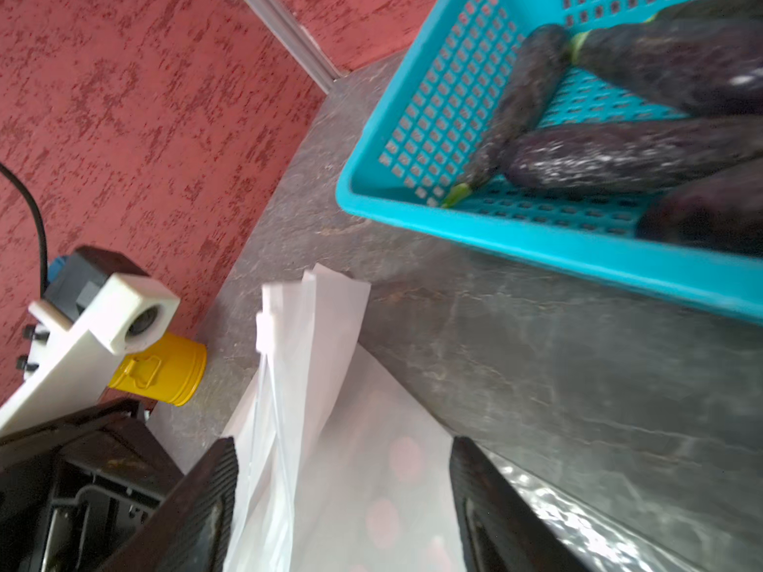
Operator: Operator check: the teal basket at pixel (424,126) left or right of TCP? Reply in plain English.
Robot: From what I can see, right.
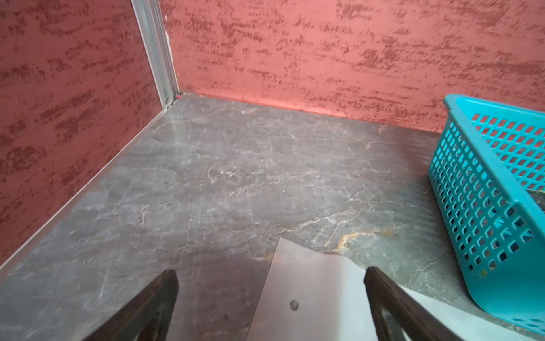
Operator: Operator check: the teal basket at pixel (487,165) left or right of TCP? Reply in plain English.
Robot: From what I can see, right.
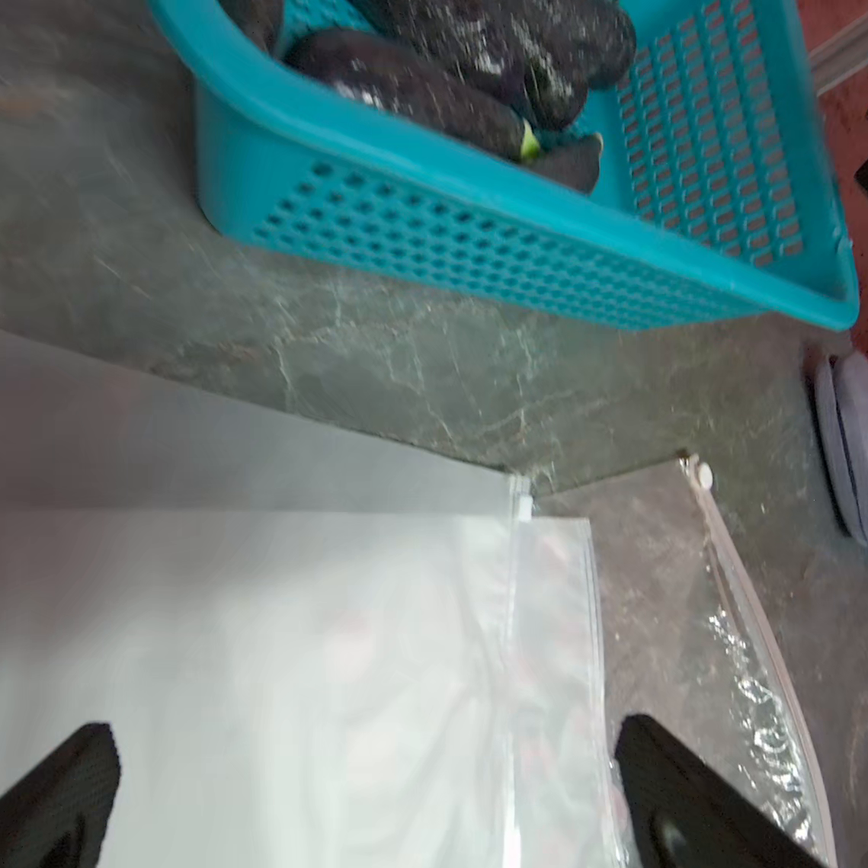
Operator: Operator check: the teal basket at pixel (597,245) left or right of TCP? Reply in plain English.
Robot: From what I can see, right.
